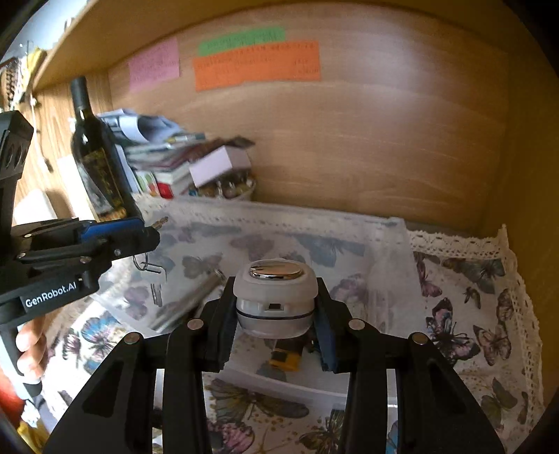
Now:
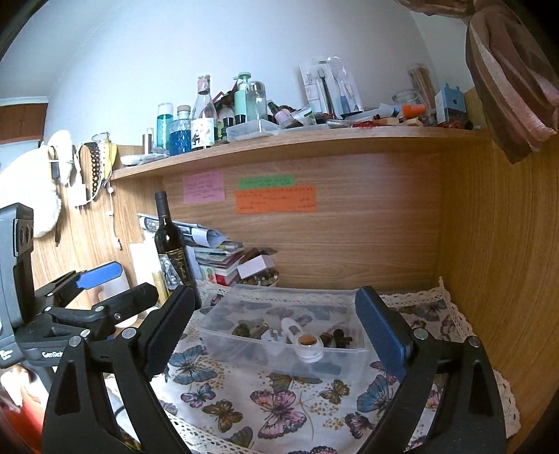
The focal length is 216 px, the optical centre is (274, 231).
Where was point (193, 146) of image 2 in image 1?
out of view
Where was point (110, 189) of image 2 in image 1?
[32, 101]
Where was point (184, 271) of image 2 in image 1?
[108, 184]
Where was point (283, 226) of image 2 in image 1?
[264, 103]
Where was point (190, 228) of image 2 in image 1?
[118, 117]
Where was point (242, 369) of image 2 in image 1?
hidden
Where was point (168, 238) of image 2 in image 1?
[85, 138]
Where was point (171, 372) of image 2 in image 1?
[83, 351]
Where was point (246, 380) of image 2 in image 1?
hidden
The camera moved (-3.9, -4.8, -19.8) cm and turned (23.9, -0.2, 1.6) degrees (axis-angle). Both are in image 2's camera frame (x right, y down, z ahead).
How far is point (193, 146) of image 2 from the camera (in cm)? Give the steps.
Match in image 1: out of view, so can't triangulate
Estimated depth ≈ 34.8 cm
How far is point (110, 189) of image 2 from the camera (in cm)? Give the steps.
Match in image 1: (32, 101)
Lens distortion: too large to triangulate
Estimated depth ≈ 40.6 cm
